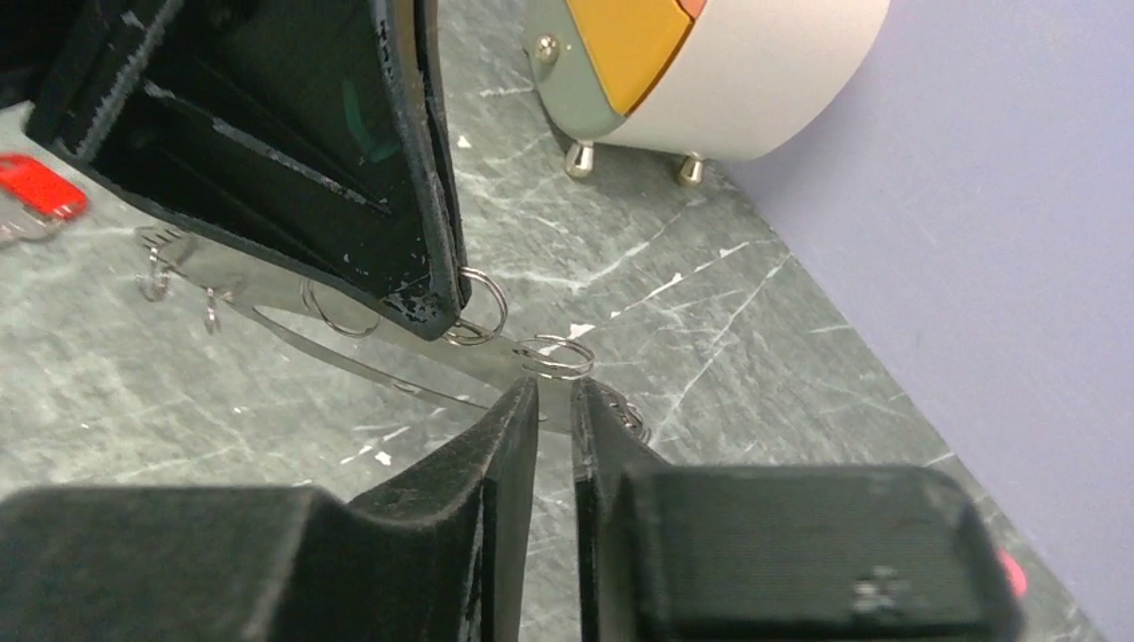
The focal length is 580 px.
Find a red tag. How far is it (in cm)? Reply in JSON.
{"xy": [34, 183], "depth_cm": 29.9}
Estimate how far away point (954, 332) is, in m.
0.515
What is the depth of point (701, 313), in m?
0.485
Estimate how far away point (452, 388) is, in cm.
35.1
